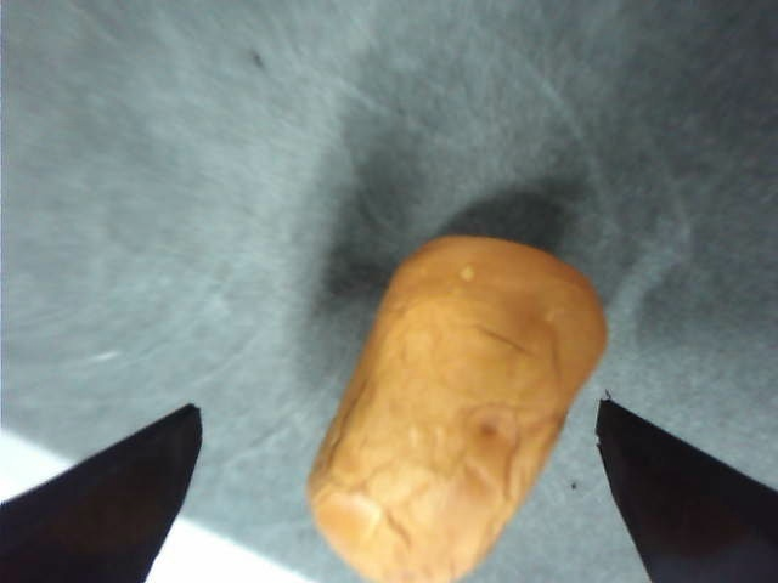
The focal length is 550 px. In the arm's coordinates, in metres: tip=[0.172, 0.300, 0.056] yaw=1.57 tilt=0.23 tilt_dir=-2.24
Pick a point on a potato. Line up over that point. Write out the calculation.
Potato: pixel (461, 412)
Spot straight below the gripper: (403, 421)
Gap right in the picture ~ 0.014 m
Gap up in the picture ~ 0.009 m
Picture right, in the arm's axes = (cos(yaw), sin(yaw)) = (cos(1.57), sin(1.57)) = (0.001, 1.000)
Picture up, in the arm's axes = (-sin(yaw), cos(yaw)) = (-1.000, 0.001)
Move = gap right * picture right + gap up * picture up = 0.014 * (0.001, 1.000) + 0.009 * (-1.000, 0.001) = (-0.009, 0.014) m
Goal = tip + move = (0.172, 0.300) + (-0.009, 0.014) = (0.163, 0.314) m
Distance to move = sqrt((-0.009)**2 + 0.014**2) = 0.017 m
Already lined up (within 0.02 m)? 0.017 < 0.02, so yes
